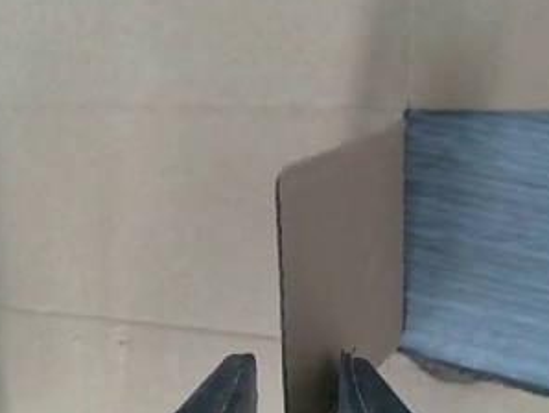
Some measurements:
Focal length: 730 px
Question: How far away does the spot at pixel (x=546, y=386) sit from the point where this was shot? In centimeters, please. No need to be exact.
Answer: About 17 cm

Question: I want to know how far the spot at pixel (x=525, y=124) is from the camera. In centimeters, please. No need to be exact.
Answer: About 16 cm

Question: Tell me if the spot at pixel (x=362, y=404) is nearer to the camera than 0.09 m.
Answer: No

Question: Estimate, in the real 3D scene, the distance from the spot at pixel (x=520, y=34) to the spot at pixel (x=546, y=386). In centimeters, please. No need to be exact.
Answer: About 8 cm

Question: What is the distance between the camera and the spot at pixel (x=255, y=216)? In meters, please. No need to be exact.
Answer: About 0.19 m

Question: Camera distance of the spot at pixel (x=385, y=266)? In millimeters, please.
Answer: About 166 mm

